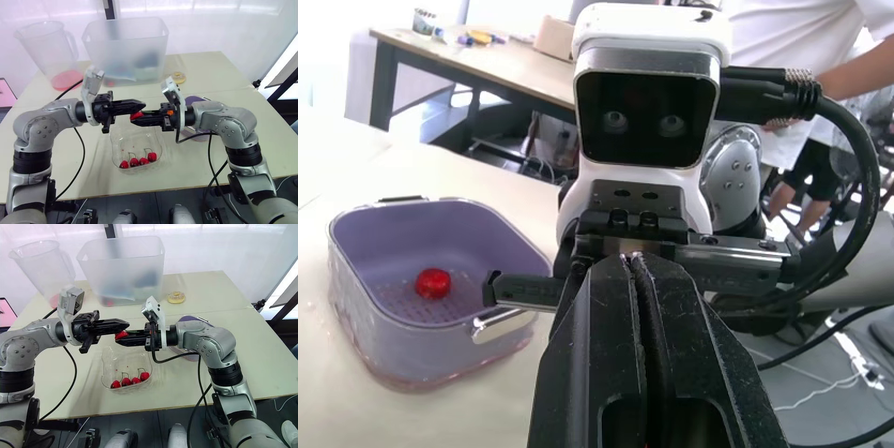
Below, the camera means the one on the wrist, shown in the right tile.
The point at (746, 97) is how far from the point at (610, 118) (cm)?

4 centimeters

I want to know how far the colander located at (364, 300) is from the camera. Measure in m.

0.26 meters

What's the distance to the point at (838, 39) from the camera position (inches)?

35 inches

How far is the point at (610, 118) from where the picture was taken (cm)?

14 centimeters

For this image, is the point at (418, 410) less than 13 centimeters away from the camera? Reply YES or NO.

NO

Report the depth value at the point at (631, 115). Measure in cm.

13 centimeters

